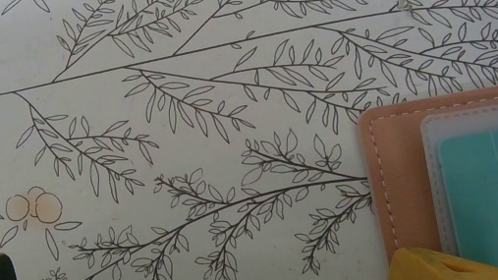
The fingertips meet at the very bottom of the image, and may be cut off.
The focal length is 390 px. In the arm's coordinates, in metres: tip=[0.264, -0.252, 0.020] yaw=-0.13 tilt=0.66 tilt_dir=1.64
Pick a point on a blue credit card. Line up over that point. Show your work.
Blue credit card: pixel (474, 160)
Where the gripper would land: (208, 262)
Gap right in the picture ≈ 0.068 m
Gap up in the picture ≈ 0.025 m
Picture right, in the arm's axes = (cos(yaw), sin(yaw)) = (cos(-0.13), sin(-0.13)) = (0.992, -0.130)
Picture up, in the arm's axes = (-sin(yaw), cos(yaw)) = (0.130, 0.992)
Move = gap right * picture right + gap up * picture up = 0.068 * (0.992, -0.130) + 0.025 * (0.130, 0.992) = (0.071, 0.016) m
New position = tip + move = (0.264, -0.252) + (0.071, 0.016) = (0.335, -0.236) m
Length of the move = sqrt(0.071^2 + 0.016^2) = 0.073 m
Already lined up (within 0.02 m)? 0.073 >= 0.02, so no
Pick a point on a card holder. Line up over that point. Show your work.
Card holder: pixel (389, 129)
Where the gripper would land: (208, 262)
Gap right in the picture ≈ 0.051 m
Gap up in the picture ≈ 0.034 m
Picture right, in the arm's axes = (cos(yaw), sin(yaw)) = (cos(-0.13), sin(-0.13)) = (0.992, -0.130)
Picture up, in the arm's axes = (-sin(yaw), cos(yaw)) = (0.130, 0.992)
Move = gap right * picture right + gap up * picture up = 0.051 * (0.992, -0.130) + 0.034 * (0.130, 0.992) = (0.055, 0.027) m
New position = tip + move = (0.264, -0.252) + (0.055, 0.027) = (0.319, -0.225) m
Length of the move = sqrt(0.055^2 + 0.027^2) = 0.061 m
Already lined up (within 0.02 m)? 0.061 >= 0.02, so no
